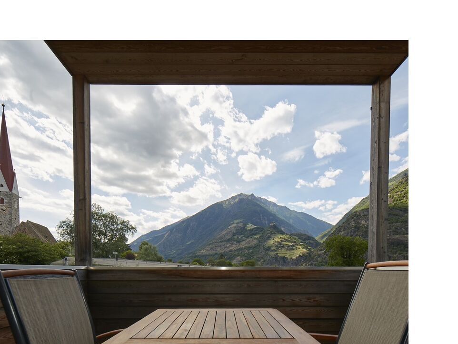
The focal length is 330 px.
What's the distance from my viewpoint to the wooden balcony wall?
about 2.53 meters
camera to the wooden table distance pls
about 1.34 meters
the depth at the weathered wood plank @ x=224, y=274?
about 2.53 meters
